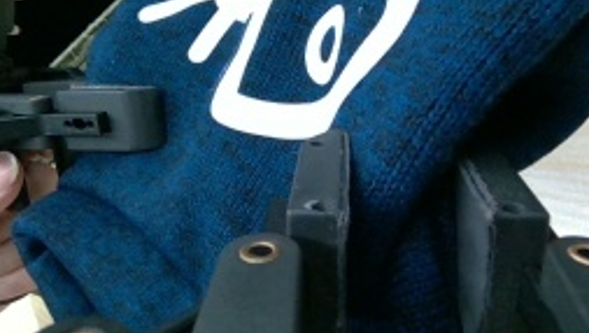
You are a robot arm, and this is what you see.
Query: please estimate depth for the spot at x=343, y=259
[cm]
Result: That's 7.3 cm.
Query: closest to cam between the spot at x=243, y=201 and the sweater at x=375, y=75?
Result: The sweater at x=375, y=75, by the look of it.
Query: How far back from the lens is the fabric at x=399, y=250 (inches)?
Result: Roughly 3.4 in from the viewpoint.
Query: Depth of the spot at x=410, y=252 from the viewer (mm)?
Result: Its depth is about 86 mm.
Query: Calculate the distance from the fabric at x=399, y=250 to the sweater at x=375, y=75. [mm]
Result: Approximately 33 mm.
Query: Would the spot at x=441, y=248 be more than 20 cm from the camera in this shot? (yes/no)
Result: no
